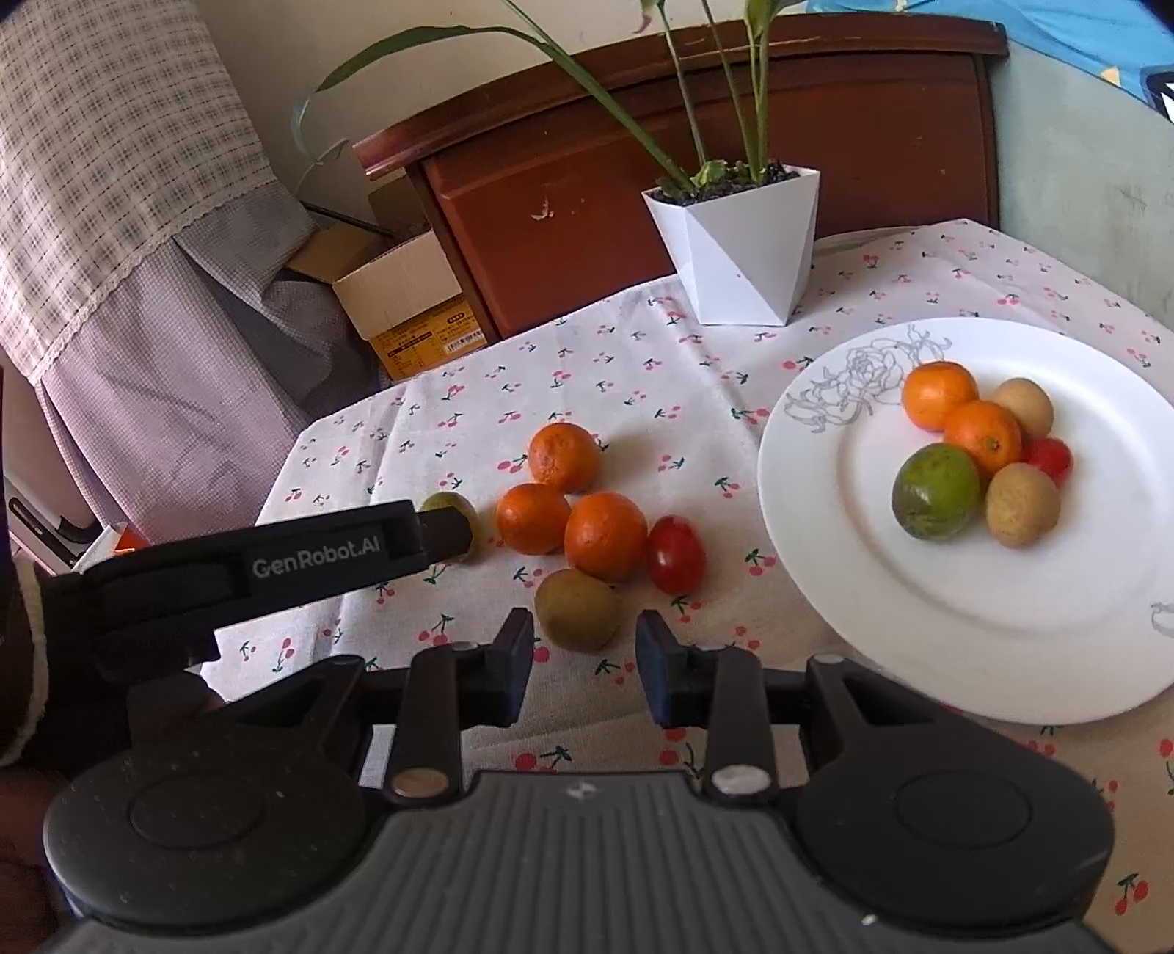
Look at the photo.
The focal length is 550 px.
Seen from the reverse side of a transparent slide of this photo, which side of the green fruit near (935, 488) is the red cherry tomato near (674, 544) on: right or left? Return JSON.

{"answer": "right"}

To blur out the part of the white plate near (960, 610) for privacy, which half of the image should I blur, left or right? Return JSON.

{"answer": "right"}

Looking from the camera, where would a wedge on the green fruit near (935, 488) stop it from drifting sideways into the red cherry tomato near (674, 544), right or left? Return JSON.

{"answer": "left"}

